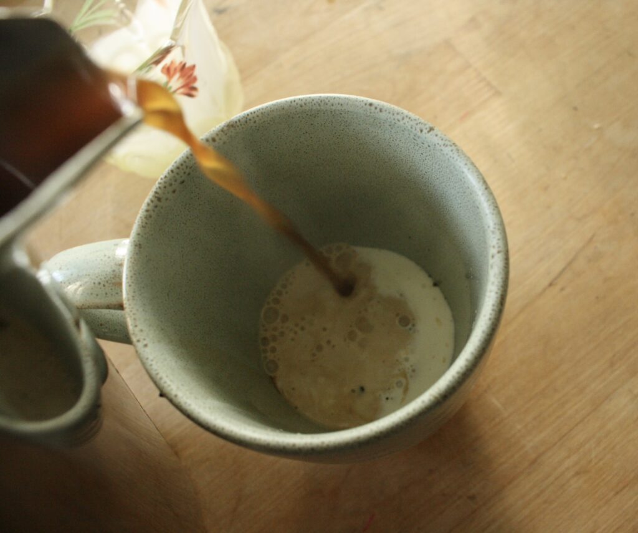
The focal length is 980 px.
Q1. Check whether the width of the mug rim is under 120 millimeters. Answer yes or no.
A1. Yes.

Q2. So how far away from us is the mug handle at column 95, row 285 in this picture?
A2. Roughly 251 millimeters.

Q3. Before I do anything, I need to know how wide the stream of coffee is.
A3. Roughly 6 millimeters.

Q4. Quick check: how far is the stream of coffee at column 227, row 174 from the mug rim at column 414, row 406?
A4. Roughly 84 millimeters.

